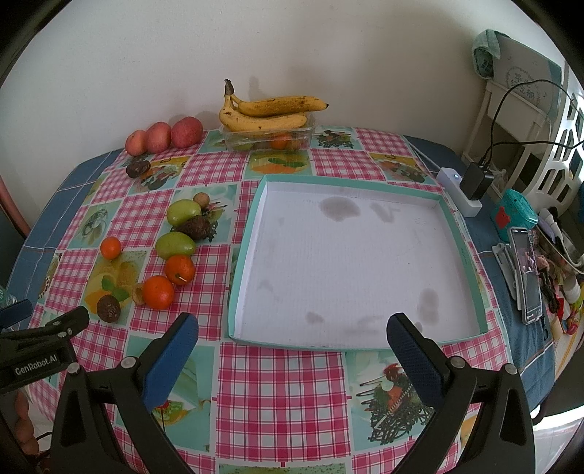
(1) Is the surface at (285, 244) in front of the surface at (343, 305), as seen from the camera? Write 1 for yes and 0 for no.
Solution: 0
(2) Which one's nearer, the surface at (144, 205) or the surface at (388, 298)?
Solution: Pretty sure it's the surface at (388, 298).
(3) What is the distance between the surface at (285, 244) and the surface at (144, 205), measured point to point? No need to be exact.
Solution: approx 0.27 m
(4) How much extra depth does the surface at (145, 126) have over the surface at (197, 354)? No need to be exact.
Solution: 0.26 m more distance.
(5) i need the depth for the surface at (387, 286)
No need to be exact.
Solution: The depth is 0.24 m.
